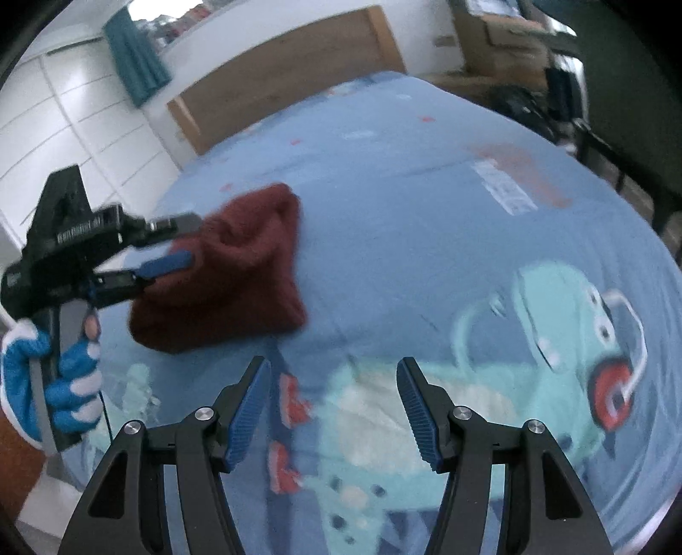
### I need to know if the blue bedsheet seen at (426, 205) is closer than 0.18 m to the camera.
no

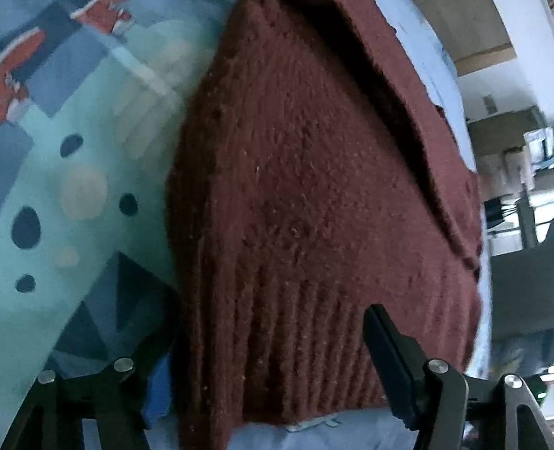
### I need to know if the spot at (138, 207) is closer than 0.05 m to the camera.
no

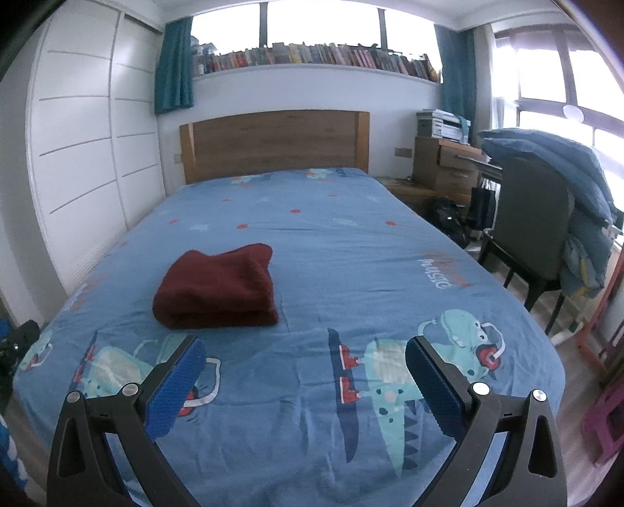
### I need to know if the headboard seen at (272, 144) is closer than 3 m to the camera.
yes

